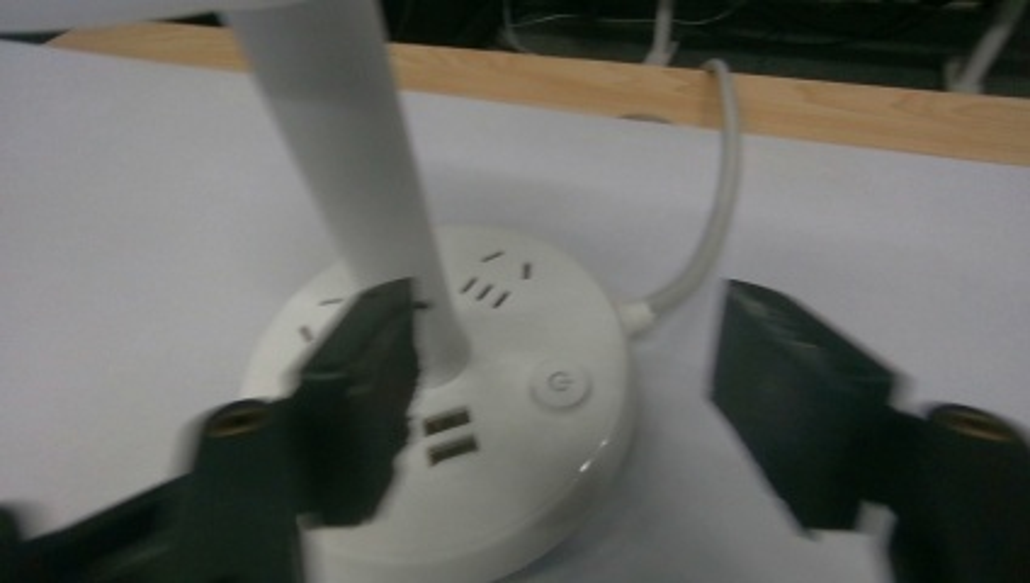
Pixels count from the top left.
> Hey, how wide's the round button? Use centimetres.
Around 1.5 cm
